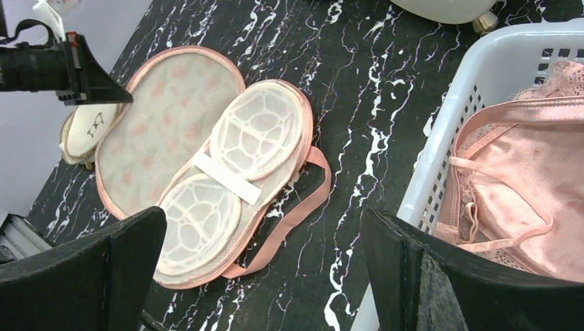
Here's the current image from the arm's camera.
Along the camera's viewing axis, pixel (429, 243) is 9.8 centimeters out.
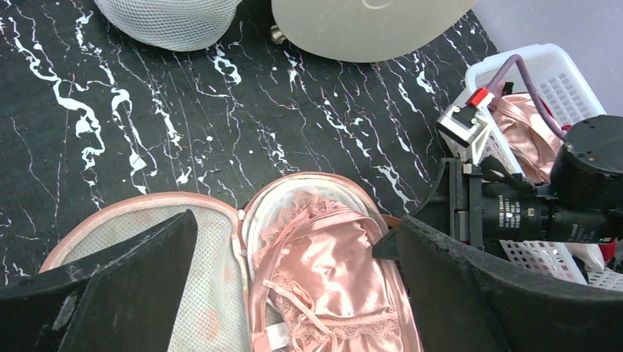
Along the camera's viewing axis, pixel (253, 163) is 38.9 centimeters out.
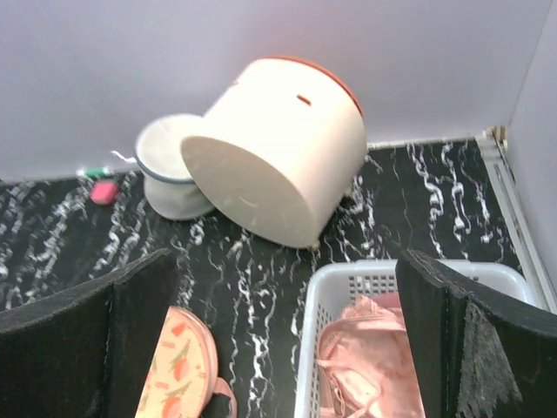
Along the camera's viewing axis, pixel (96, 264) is 71.4 centimeters out.
